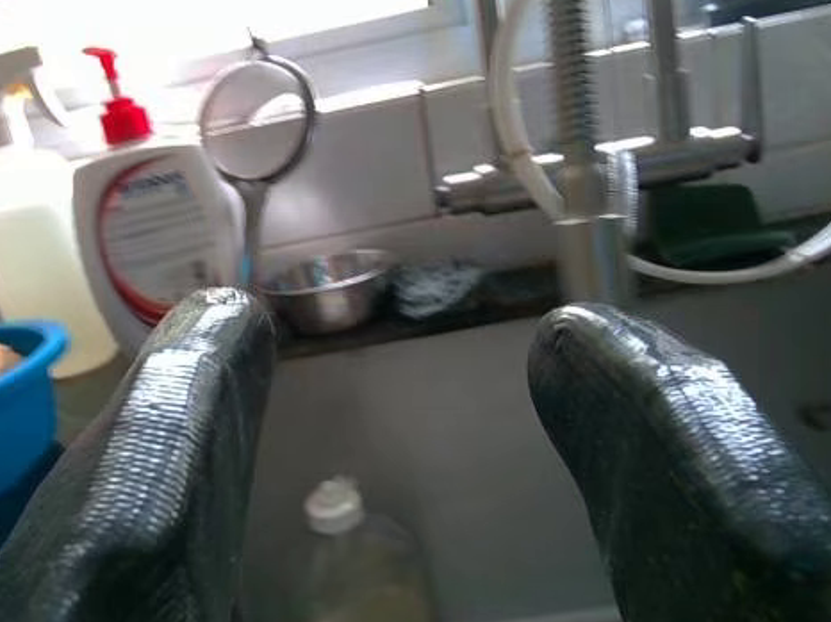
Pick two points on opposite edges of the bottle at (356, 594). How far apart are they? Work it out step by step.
Actual size ~ 7.8 cm
Endpoints: (298, 599), (430, 589)
Size in the image = sqrt((430 - 298)**2 + (599 - 589)**2) = 132 px
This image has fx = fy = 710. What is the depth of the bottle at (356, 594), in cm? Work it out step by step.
Distance = focal length * actual size / size in the image = 710 * 7.8 / 132 = 42.0 cm
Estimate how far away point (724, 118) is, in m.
0.410
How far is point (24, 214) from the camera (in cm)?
42.4
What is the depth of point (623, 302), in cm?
23.1
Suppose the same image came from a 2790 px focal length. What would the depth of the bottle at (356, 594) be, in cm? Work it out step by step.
Distance = focal length * actual size / size in the image = 2790 * 7.8 / 132 = 164.9 cm
